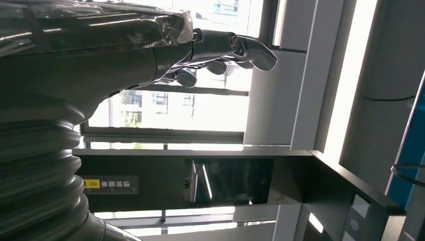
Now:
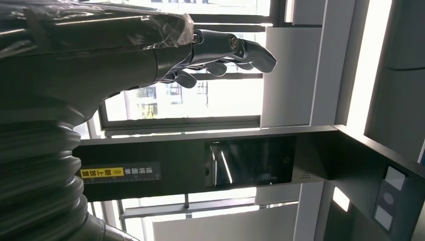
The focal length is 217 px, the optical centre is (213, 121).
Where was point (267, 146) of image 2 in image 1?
[246, 167]
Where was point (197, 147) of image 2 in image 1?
[178, 163]
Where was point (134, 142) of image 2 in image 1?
[114, 155]
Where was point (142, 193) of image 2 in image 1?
[117, 206]
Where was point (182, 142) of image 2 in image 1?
[163, 158]
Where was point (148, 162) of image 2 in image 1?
[126, 176]
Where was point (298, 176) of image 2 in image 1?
[274, 198]
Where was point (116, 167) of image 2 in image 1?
[92, 179]
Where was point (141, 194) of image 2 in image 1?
[116, 207]
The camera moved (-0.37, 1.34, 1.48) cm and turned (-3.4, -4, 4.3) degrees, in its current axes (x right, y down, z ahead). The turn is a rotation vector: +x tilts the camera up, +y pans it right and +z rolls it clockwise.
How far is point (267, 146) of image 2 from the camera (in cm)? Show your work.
Same point in image 1: (246, 167)
Lens distortion: small
Corrected for the turn = (246, 167) rotated by (3.4, 4, -4.3) degrees = (264, 151)
Shift in y = 151 - 146 = 5 px, too small to triangulate
Depth by eye ≈ 53.2 cm
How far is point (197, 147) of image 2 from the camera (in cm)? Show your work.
Same point in image 1: (178, 163)
Lens distortion: small
Corrected for the turn = (178, 163) rotated by (3.4, 4, -4.3) degrees = (196, 151)
Shift in y = 151 - 147 = 4 px, too small to triangulate
Depth by eye ≈ 51.4 cm
